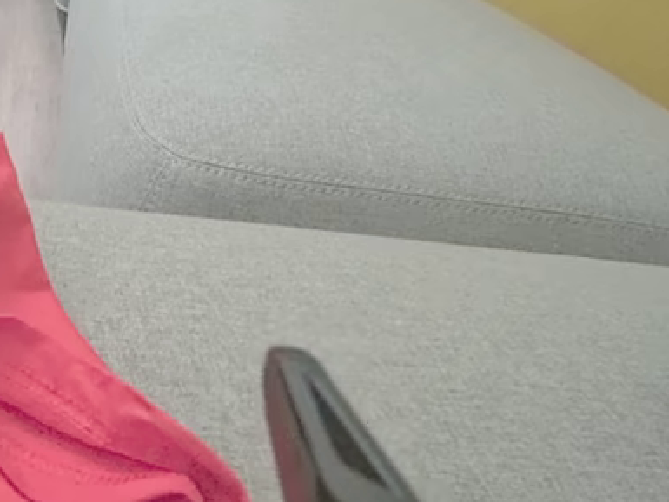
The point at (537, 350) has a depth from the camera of 0.331m.
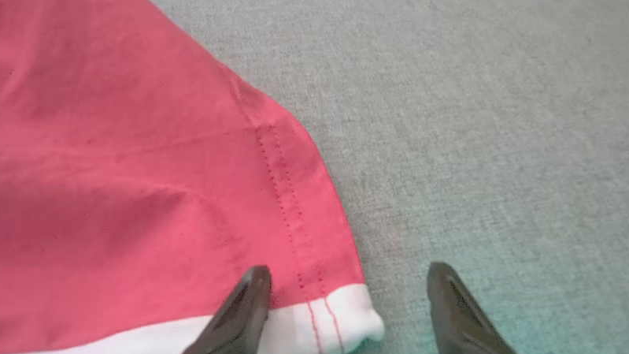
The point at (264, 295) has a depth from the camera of 0.096m.
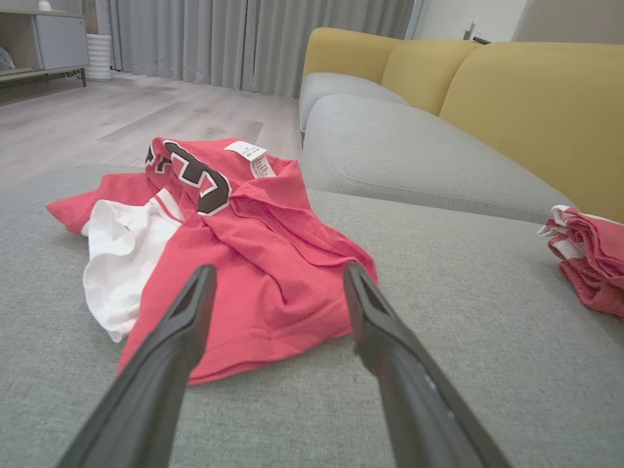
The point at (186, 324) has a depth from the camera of 0.075m.
